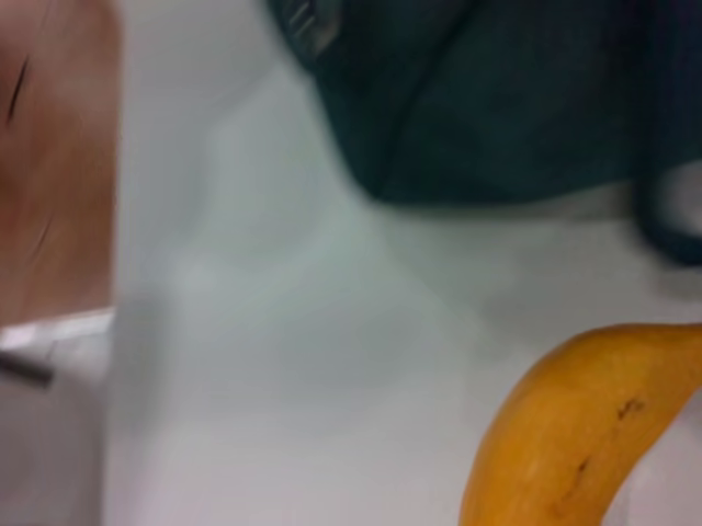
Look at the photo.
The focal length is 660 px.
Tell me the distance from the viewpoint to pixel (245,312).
Somewhere near 0.286 m.
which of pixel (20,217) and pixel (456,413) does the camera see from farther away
Pixel (20,217) is the more distant one.
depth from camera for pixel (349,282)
That's 0.283 m.
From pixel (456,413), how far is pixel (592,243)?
approx 0.088 m
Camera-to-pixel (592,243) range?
Roughly 0.270 m.
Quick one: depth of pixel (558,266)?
Its depth is about 0.269 m.
